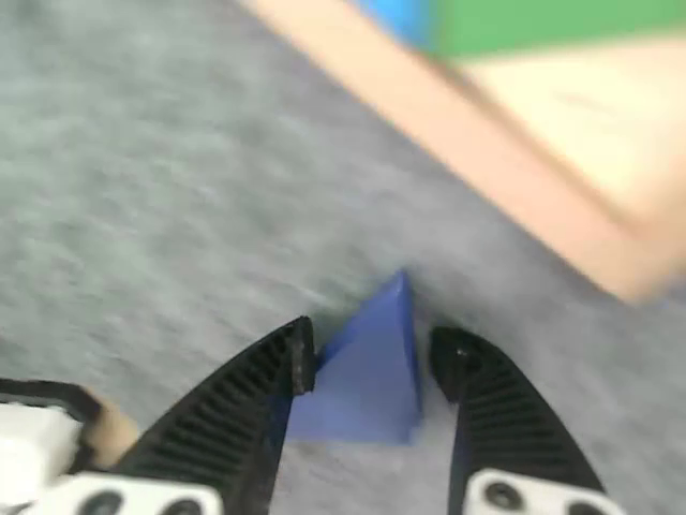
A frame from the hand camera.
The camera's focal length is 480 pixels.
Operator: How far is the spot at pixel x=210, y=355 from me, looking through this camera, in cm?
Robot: 13.2 cm
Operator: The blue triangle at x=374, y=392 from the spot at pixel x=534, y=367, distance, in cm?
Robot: 3.9 cm
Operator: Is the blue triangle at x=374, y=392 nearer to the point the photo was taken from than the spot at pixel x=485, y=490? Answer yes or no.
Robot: No
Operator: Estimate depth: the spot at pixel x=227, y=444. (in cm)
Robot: 8.5 cm
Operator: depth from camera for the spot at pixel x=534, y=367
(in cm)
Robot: 11.6 cm
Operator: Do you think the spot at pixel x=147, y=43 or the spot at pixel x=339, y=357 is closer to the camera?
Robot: The spot at pixel x=147, y=43
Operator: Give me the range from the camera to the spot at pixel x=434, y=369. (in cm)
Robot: 11.4 cm
